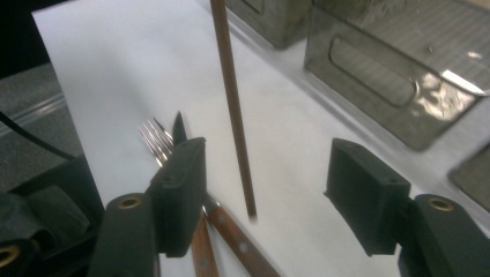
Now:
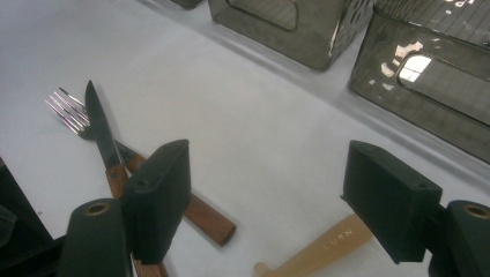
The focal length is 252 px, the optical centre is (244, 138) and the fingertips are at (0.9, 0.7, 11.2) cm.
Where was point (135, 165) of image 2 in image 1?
[217, 219]
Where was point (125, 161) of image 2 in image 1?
[208, 213]
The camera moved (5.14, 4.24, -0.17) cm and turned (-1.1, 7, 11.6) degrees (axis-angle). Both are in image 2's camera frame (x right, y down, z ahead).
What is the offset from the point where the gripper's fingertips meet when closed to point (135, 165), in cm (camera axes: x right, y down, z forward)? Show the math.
Same point in image 1: (217, 219)
Lens distortion: small
Without the rotation = (217, 219) rotated by (1.1, -7, -11.6) degrees = (202, 222)
Disparity in x = 202 - 135 = 67 px
Pixels from centre = 202 - 244 = -42 px
Depth = (focal length * move right - pixels from centre * move ahead) / disparity = (252 * 5.14 - (-42) * (-0.17)) / 67 = (1295.28 - 7.14) / 67 = 1288.14 / 67 = 19.2 cm
Right of the camera = (x - centre x) * depth / focal length = (135 - 244) * 19.2 / 252 = -8.3 cm
Down from the camera = (y - centre y) * depth / focal length = (165 - 138) * 19.2 / 252 = 2.1 cm
From the fingertips = (right, down, depth) - fingertips = (-8.3, 2.1, 19.2) - (0.9, 0.7, 11.2) = (-9.2, 1.4, 8.0) cm
Is that point where the fingertips would close? no
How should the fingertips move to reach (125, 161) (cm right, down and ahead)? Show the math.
Same point in image 1: (208, 213)
Lens distortion: small
Without the rotation = (208, 213) rotated by (1.1, -7, -11.6) degrees = (192, 218)
Disparity in x = 192 - 125 = 67 px
Pixels from centre = 192 - 244 = -52 px
Depth = (focal length * move right - pixels from centre * move ahead) / disparity = (252 * 5.14 - (-52) * (-0.17)) / 67 = (1295.28 - 8.84) / 67 = 1286.44 / 67 = 19.2 cm
Right of the camera = (x - centre x) * depth / focal length = (125 - 244) * 19.2 / 252 = -9.1 cm
Down from the camera = (y - centre y) * depth / focal length = (161 - 138) * 19.2 / 252 = 1.8 cm
From the fingertips = (right, down, depth) - fingertips = (-9.1, 1.8, 19.2) - (0.9, 0.7, 11.2) = (-10.0, 1.1, 8.0) cm
Is that point where the fingertips would close? no
